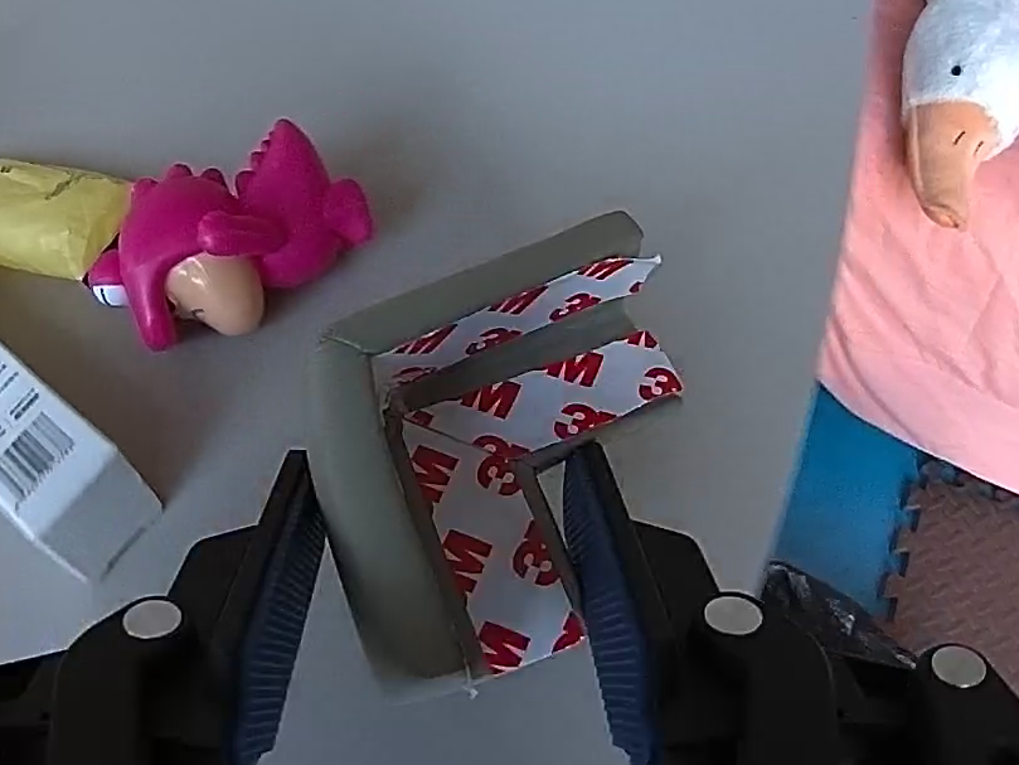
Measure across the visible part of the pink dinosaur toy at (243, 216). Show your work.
True span ≈ 5.8 cm
Edges: (129, 307), (319, 157)
Span in the image = √((319 - 129)² + (307 - 157)²) = 242 px
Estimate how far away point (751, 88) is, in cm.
23.4
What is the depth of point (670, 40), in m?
0.25
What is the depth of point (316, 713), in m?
0.13
